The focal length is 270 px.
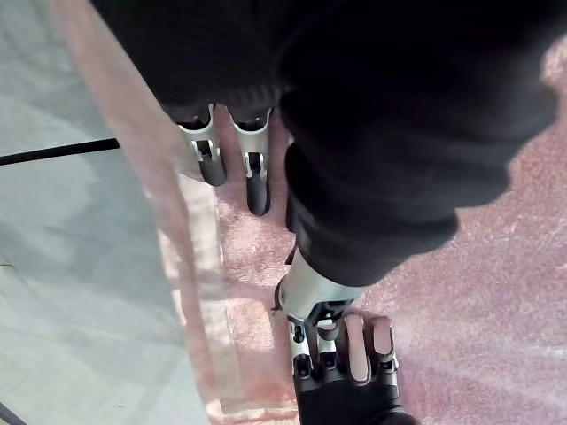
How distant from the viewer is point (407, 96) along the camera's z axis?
0.051m

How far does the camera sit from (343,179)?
0.211 ft

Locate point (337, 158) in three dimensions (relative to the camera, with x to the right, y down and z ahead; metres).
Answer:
(0.011, -0.014, 0.061)

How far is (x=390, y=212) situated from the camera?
0.220 feet

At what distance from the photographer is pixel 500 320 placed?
176 millimetres

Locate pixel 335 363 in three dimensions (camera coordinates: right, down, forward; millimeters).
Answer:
(32, 102, 191)

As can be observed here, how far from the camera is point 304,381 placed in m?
0.192

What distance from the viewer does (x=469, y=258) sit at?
161 millimetres

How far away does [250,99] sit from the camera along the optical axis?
7.5 centimetres

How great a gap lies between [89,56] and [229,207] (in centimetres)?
10.6

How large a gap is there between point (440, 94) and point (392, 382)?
19.4cm

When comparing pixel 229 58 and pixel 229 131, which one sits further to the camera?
pixel 229 131

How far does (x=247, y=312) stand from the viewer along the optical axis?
0.214 metres

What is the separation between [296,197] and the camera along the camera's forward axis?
0.076 metres

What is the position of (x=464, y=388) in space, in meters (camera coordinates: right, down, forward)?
(0.137, 0.132, 0.211)

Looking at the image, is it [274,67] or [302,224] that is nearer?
[274,67]

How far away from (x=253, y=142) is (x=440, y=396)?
0.248m

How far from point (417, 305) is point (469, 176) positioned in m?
0.153

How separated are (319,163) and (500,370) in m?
0.231

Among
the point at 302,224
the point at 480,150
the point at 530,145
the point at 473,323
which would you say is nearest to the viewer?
the point at 480,150

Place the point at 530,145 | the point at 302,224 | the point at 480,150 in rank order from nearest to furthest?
1. the point at 480,150
2. the point at 302,224
3. the point at 530,145

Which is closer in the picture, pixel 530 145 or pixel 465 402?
pixel 530 145

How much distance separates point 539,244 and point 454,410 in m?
0.163
